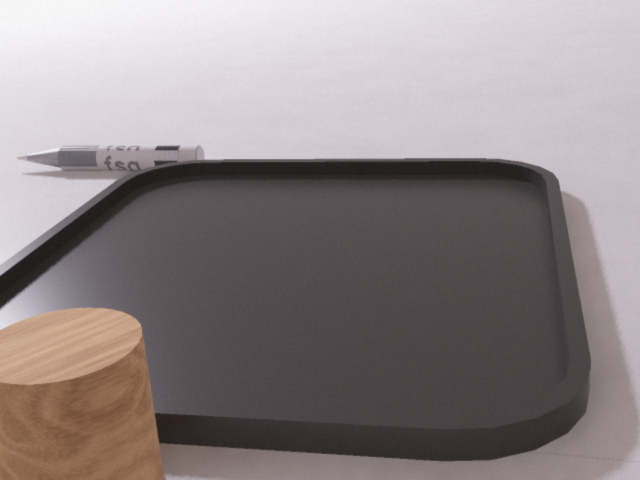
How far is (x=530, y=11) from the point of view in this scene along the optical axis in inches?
53.19

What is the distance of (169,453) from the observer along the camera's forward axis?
29.7cm

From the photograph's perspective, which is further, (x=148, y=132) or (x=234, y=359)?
(x=148, y=132)

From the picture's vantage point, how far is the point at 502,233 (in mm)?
463

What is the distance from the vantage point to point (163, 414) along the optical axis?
0.298 metres

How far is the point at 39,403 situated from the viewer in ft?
0.786

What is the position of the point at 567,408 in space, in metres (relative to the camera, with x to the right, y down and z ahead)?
(0.082, 0.056, 0.290)

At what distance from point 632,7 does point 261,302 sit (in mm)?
1113

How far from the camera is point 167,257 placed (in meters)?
0.459

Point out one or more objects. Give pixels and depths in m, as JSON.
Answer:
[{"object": "marker", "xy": [115, 156], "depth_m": 0.625}]

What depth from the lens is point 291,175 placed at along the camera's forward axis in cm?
58.7

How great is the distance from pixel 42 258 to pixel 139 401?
9.02 inches

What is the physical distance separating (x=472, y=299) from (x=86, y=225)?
0.241 metres

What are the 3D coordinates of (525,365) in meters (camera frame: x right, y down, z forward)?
(0.078, 0.047, 0.332)

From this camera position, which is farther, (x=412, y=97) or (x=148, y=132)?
(x=412, y=97)

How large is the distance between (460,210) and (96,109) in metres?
0.469

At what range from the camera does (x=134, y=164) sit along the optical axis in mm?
624

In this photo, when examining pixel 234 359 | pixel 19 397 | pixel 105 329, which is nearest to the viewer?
pixel 19 397
